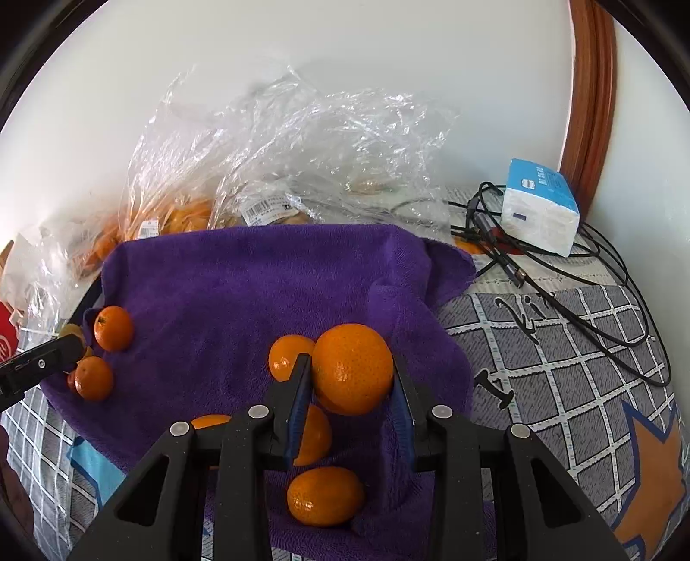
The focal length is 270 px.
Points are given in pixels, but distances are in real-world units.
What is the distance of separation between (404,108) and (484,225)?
0.133 m

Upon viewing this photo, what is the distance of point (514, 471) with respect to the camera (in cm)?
4.8

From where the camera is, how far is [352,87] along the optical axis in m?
0.252

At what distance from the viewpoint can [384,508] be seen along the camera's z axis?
0.080m

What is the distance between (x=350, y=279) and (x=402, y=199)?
126 mm

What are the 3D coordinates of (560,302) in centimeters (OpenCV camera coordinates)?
(18.7, 0.7, 18.2)

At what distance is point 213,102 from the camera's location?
0.796ft

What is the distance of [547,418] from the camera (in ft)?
0.390

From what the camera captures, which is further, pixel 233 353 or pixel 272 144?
pixel 272 144

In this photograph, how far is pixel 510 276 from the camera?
0.205m

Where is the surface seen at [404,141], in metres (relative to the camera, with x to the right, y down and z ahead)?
(0.055, -0.154, 0.233)

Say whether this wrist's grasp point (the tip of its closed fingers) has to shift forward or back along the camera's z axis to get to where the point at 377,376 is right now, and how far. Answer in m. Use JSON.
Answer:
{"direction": "back", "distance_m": 0.032}

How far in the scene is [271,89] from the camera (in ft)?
0.786

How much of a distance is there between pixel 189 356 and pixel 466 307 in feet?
0.680

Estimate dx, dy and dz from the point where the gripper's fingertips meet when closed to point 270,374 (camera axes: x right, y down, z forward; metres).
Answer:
(-0.052, 0.014, 0.029)

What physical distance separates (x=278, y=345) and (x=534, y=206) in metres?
0.262

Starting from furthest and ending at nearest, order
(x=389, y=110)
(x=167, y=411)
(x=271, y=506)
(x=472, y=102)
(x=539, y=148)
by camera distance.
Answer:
(x=539, y=148), (x=472, y=102), (x=389, y=110), (x=167, y=411), (x=271, y=506)

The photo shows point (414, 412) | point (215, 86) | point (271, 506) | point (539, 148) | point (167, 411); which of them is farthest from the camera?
point (539, 148)

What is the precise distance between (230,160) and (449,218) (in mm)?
267

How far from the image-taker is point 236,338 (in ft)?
0.583

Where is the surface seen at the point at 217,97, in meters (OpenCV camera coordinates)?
(-0.171, -0.253, 0.241)

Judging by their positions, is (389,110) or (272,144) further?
(272,144)

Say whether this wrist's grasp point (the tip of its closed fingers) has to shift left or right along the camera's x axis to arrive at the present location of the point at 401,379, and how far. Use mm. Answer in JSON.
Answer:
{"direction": "right", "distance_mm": 18}

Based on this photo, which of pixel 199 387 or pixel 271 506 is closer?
pixel 271 506

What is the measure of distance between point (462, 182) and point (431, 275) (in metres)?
0.231

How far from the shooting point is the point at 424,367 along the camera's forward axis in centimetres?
12.5

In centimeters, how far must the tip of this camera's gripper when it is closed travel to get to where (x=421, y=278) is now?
7.6
